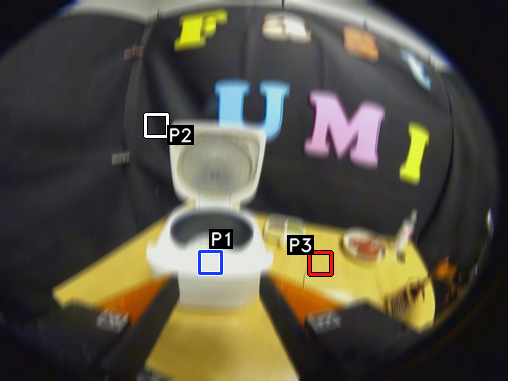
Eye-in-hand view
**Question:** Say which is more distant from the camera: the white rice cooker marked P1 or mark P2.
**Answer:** Mark P2

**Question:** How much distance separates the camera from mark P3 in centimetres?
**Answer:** Roughly 55.7 cm

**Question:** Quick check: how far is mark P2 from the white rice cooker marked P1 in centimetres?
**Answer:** Roughly 81.9 cm

